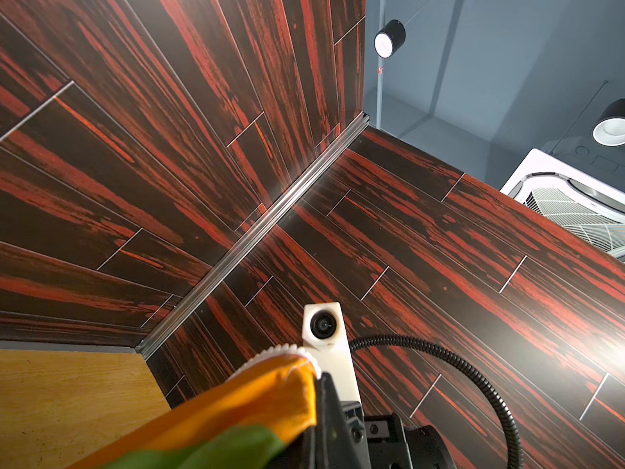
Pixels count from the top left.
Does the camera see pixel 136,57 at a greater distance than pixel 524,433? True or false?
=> false
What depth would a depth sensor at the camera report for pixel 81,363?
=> 51.2 cm
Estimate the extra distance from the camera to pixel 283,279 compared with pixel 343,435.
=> 66.6 cm
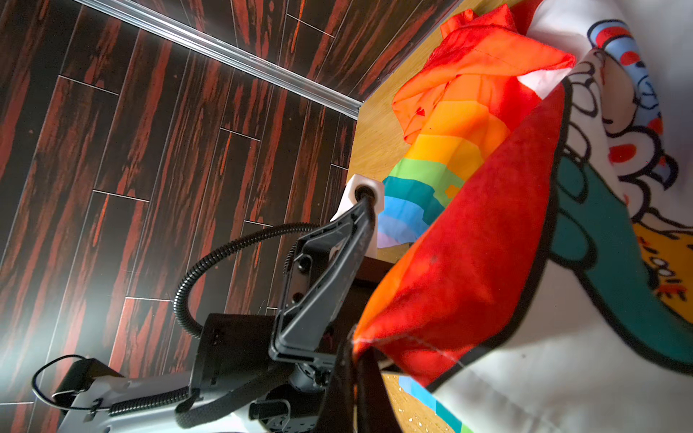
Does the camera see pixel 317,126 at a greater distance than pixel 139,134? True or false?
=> true
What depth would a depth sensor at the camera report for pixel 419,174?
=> 38.4 cm
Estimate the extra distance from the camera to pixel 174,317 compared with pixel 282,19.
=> 9.5 cm
